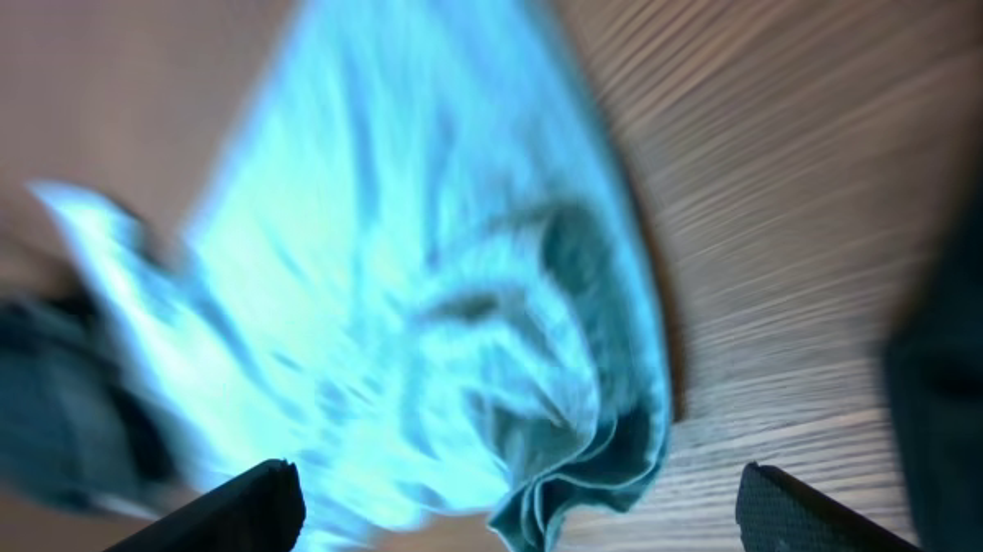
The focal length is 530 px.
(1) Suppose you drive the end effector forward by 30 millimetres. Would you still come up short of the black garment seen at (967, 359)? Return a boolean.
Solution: true
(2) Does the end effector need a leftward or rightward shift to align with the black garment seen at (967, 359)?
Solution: right
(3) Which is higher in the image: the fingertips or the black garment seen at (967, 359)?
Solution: the black garment seen at (967, 359)
